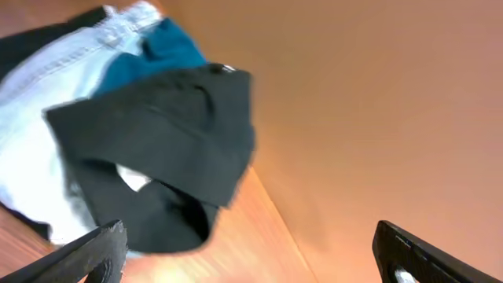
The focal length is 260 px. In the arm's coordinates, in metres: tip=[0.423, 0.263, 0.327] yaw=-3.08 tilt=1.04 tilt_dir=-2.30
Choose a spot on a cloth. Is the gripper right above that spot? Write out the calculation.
Cloth: at (56, 78)
Where the gripper would land: (59, 204)
Error right in the picture ≈ -0.019 m
Error up in the picture ≈ 0.126 m
Picture right, in the arm's axes = (cos(yaw), sin(yaw)) = (cos(-3.08), sin(-3.08)) = (-0.998, -0.062)
Picture up, in the arm's axes = (-sin(yaw), cos(yaw)) = (0.062, -0.998)
Move = error right * picture right + error up * picture up = -0.019 * (-0.998, -0.062) + 0.126 * (0.062, -0.998) = (0.027, -0.125) m
Target = tip + move = (0.423, 0.263) + (0.027, -0.125) = (0.450, 0.138) m
Length of the move = sqrt(0.027^2 + (-0.125)^2) = 0.128 m
Lined up (within 0.02 m)? 0.128 >= 0.02, so no
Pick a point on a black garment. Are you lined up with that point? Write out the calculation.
Black garment: at (23, 43)
Where the gripper would land: (59, 204)
Error right in the picture ≈ -0.042 m
Error up in the picture ≈ 0.180 m
Picture right, in the arm's axes = (cos(yaw), sin(yaw)) = (cos(-3.08), sin(-3.08)) = (-0.998, -0.062)
Picture up, in the arm's axes = (-sin(yaw), cos(yaw)) = (0.062, -0.998)
Move = error right * picture right + error up * picture up = -0.042 * (-0.998, -0.062) + 0.180 * (0.062, -0.998) = (0.053, -0.177) m
Target = tip + move = (0.423, 0.263) + (0.053, -0.177) = (0.476, 0.086) m
Length of the move = sqrt(0.053^2 + (-0.177)^2) = 0.185 m
Lined up (within 0.02 m)? 0.185 >= 0.02, so no
